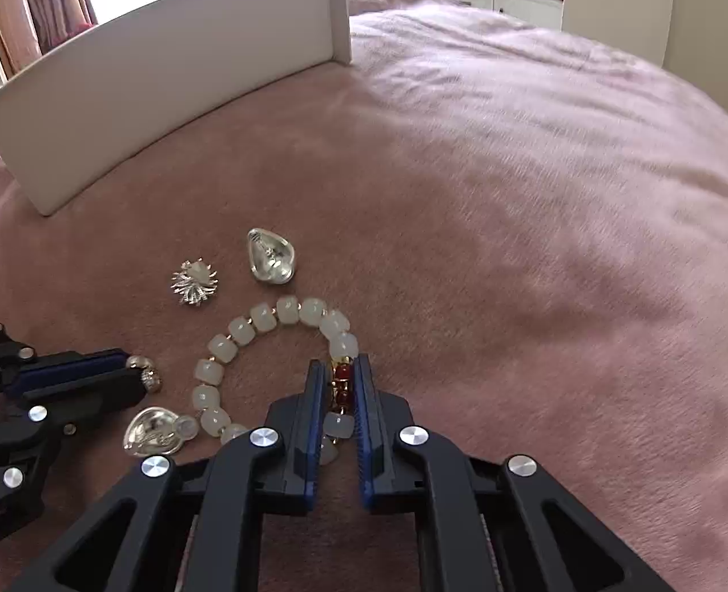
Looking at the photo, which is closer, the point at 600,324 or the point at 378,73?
the point at 600,324

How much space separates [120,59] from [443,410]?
25.1cm

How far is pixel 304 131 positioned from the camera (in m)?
0.190

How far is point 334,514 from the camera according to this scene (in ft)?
0.298

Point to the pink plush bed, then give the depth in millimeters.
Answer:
[512,186], 159 millimeters

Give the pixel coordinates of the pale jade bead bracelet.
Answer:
(255, 363)

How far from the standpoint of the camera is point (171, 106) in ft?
0.631

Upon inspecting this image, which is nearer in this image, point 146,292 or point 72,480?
point 72,480

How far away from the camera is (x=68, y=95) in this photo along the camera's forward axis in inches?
4.93

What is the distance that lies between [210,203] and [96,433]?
12.0cm

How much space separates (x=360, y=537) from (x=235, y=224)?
135 mm

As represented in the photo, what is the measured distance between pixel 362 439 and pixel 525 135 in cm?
20.0

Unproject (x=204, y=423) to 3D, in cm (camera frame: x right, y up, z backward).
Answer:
(-5.5, -4.5, -10.7)

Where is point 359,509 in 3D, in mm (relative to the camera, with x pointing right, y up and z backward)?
(0, -64, -91)

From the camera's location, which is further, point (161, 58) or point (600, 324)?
point (161, 58)

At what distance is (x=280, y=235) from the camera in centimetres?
14.7

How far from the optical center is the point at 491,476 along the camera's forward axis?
7.4cm

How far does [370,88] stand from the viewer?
0.233m

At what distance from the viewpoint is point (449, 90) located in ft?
0.752
